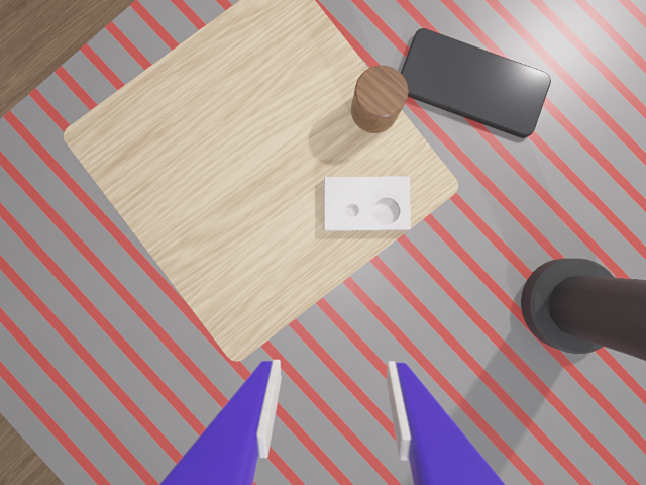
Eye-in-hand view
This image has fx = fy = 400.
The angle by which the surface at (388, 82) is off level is 0°.
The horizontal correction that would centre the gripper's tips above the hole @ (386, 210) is 10.4 cm.
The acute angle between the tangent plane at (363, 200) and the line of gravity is 90°.
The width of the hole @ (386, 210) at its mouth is 2.6 cm.
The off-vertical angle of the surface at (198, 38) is 90°.
